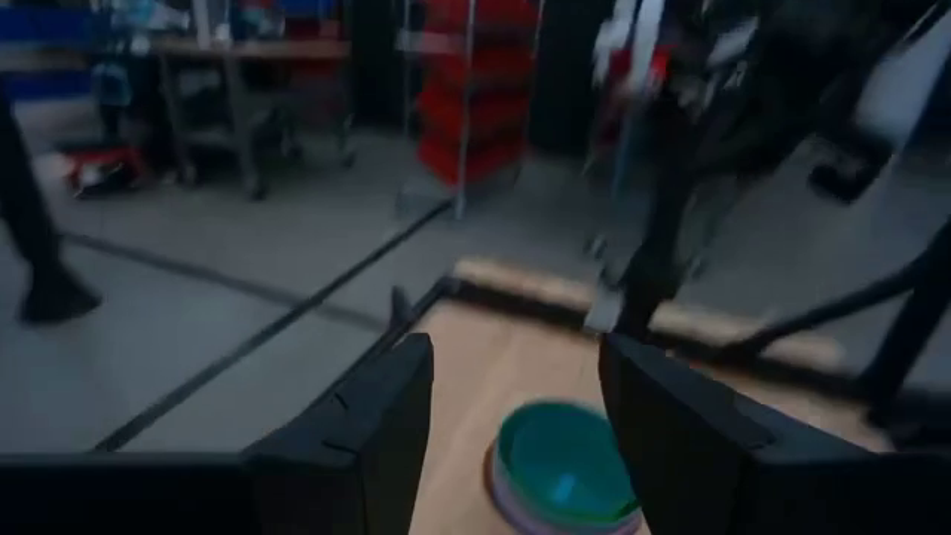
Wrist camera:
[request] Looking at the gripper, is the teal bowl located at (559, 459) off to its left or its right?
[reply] Should be right.
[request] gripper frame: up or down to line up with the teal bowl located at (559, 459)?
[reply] Move the gripper down.
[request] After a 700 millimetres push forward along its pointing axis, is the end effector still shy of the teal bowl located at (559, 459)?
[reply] nope
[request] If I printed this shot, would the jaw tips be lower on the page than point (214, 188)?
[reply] Yep.
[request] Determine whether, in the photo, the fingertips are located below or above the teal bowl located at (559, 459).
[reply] The fingertips appear above the teal bowl located at (559, 459) in the photo.
